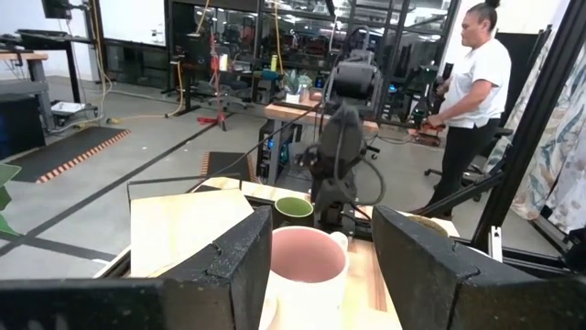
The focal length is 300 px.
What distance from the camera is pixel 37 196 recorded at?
2.416 meters

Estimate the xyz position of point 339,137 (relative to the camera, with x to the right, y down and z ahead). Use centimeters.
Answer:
(6.9, -4.7, 47.0)

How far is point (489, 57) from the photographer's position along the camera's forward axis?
195.5 cm

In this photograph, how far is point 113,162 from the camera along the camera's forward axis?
3.148 metres

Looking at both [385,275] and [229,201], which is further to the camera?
[229,201]

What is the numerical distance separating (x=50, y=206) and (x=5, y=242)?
1.483 feet

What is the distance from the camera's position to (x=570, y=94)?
9.174 ft

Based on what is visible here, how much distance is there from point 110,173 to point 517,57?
484.8 cm

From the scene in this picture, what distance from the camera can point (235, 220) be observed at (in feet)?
1.731

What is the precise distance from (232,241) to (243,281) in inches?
0.46

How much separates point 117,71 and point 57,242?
4465mm

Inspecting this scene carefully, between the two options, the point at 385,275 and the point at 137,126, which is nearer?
the point at 385,275

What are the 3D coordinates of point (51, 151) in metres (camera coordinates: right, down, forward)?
(-2.676, -0.165, 3.211)

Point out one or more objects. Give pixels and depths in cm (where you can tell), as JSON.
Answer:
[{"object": "pink mug", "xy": [307, 266], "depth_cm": 35.7}, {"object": "person", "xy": [472, 82]}]

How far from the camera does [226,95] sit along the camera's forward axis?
5.359 m

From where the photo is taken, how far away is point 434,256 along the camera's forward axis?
6.7 centimetres

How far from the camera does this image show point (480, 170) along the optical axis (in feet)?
11.744

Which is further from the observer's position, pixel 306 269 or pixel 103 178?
pixel 103 178
